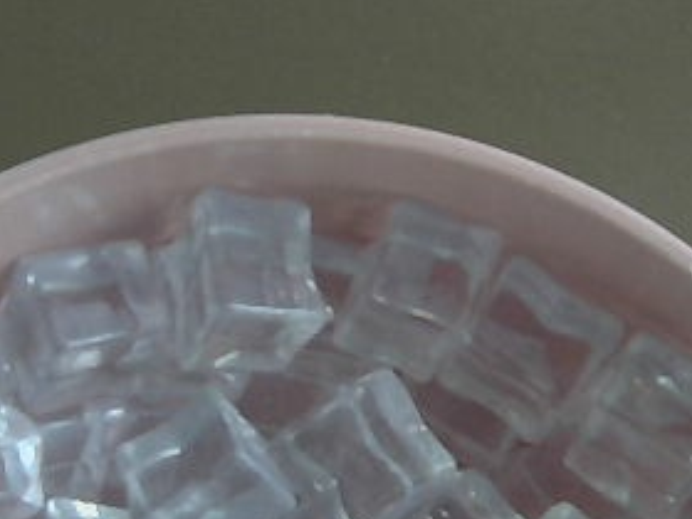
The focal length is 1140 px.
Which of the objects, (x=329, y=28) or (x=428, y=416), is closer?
(x=428, y=416)

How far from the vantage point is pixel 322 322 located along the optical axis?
0.194m

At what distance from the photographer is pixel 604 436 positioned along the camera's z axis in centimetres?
21.0

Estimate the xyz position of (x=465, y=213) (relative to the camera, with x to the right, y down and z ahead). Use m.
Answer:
(0.020, -0.007, 0.186)

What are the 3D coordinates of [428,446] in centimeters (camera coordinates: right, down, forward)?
(1.6, 3.5, 21.2)

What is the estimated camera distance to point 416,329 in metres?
0.195

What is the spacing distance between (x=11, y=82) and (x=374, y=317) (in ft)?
0.409

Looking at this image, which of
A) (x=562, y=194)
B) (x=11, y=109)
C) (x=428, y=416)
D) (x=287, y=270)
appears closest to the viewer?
(x=562, y=194)

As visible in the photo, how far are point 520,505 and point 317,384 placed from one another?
4.8cm

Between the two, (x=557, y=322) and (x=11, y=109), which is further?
(x=11, y=109)

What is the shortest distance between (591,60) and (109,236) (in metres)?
0.134

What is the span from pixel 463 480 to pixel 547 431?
19mm

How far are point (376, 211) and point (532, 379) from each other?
0.045 m

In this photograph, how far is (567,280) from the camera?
0.195 m

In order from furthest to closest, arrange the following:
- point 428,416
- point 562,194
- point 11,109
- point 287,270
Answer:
point 11,109 > point 428,416 > point 287,270 > point 562,194

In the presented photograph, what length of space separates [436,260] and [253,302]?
0.103 ft

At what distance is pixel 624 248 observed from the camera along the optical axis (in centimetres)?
17.3

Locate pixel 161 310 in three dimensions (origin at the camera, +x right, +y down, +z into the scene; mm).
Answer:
(-31, 9, 194)

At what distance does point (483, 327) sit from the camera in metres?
0.198

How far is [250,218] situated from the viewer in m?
0.189

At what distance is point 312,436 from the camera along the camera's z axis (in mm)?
211

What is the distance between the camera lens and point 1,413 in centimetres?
19.0
